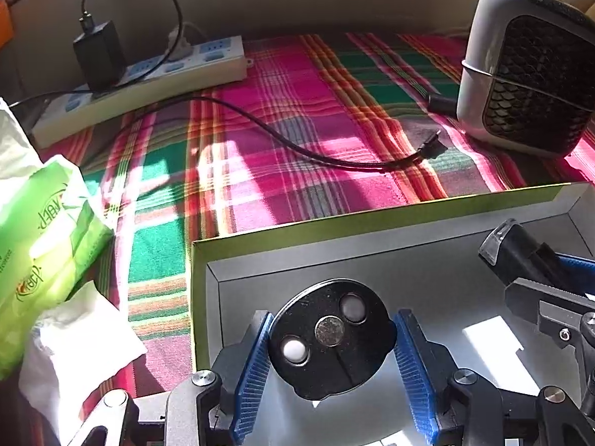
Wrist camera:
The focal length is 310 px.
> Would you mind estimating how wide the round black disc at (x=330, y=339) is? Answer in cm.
4.6 cm
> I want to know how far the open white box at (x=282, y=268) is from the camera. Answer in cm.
14.7 cm
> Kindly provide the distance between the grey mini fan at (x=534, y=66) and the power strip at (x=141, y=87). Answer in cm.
32.6 cm
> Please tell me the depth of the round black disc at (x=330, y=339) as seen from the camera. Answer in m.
0.105 m
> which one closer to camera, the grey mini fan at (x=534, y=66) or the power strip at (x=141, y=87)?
The grey mini fan
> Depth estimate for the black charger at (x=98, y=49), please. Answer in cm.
19.3 cm
